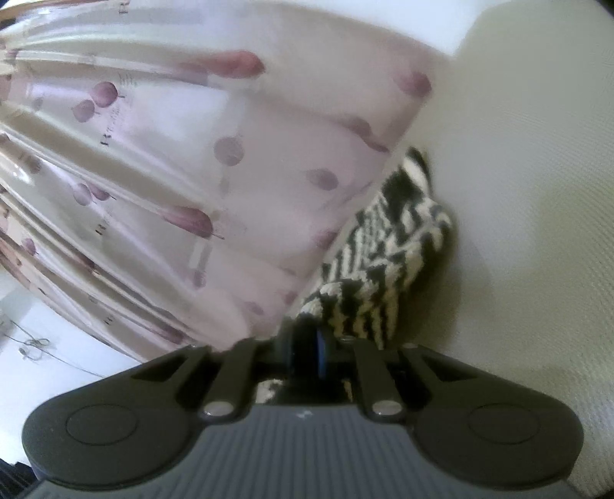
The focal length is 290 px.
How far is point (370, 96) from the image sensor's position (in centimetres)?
49.3

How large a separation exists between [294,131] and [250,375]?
595 mm

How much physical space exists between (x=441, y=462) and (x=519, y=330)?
5.22 inches

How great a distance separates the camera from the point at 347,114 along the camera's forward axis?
512 mm

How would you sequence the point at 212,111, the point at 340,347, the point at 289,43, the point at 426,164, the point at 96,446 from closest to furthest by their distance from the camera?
the point at 96,446 < the point at 340,347 < the point at 426,164 < the point at 289,43 < the point at 212,111

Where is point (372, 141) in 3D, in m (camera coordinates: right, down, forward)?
(0.139, -0.248, 0.559)

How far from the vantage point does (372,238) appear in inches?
15.80

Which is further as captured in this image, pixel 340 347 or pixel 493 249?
pixel 493 249

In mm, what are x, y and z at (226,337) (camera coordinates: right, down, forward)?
(-286, 281, 981)

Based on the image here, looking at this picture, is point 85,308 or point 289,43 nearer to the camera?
point 289,43

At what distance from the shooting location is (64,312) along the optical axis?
125.7 centimetres

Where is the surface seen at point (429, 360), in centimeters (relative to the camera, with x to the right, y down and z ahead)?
(3.7, 3.0, 7.7)

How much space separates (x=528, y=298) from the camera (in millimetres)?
130

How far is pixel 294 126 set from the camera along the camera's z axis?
1.883ft

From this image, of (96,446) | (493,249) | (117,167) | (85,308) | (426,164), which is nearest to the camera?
(96,446)

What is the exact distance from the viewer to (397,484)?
3.5cm

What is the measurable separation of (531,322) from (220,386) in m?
0.16

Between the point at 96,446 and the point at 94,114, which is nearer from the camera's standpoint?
the point at 96,446

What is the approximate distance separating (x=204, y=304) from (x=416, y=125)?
840 millimetres

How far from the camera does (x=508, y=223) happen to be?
0.17 m

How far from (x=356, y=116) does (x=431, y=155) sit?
0.705 ft

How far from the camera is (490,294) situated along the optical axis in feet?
0.54

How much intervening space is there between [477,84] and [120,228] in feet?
3.51
